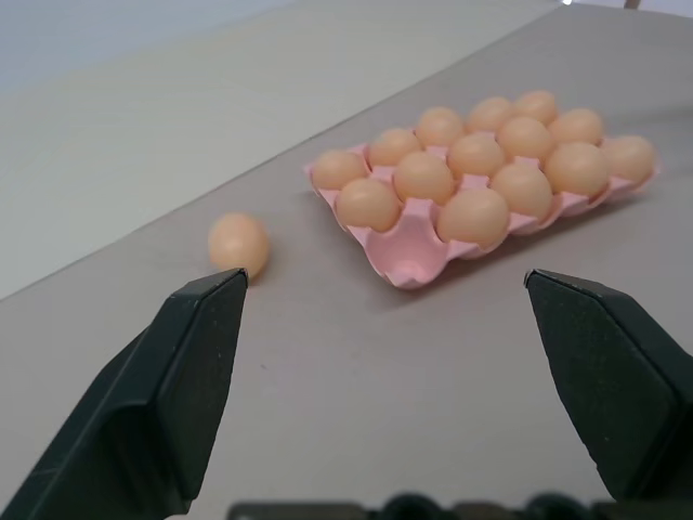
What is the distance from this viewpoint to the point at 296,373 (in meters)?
0.220

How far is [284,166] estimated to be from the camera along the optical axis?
36.3 cm

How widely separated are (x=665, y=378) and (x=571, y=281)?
1.18 inches

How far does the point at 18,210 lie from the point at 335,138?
0.269 meters

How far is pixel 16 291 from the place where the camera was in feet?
0.890

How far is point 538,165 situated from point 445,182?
74 mm

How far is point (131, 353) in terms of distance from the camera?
6.6cm

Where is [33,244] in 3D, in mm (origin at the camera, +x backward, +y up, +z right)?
(-305, 14, -229)

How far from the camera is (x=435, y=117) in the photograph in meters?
0.327

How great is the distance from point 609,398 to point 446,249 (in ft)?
0.596

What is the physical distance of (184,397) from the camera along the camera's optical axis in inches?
2.58

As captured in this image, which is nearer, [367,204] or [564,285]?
[564,285]

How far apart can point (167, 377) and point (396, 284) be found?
181mm

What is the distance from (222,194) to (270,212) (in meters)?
0.049

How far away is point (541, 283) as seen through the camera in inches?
3.74

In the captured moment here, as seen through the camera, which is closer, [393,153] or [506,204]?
[506,204]

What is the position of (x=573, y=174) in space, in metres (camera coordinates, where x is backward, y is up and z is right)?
(-0.267, 0.056, 0.143)

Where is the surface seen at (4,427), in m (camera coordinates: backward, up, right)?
(-0.206, -0.081, -0.169)

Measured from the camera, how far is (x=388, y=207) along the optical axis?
26.7 cm

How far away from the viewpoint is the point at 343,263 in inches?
10.98

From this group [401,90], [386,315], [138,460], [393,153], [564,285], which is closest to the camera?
[138,460]

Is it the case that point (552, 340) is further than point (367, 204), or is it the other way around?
point (367, 204)

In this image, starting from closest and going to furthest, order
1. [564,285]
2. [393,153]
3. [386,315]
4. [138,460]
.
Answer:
[138,460] → [564,285] → [386,315] → [393,153]
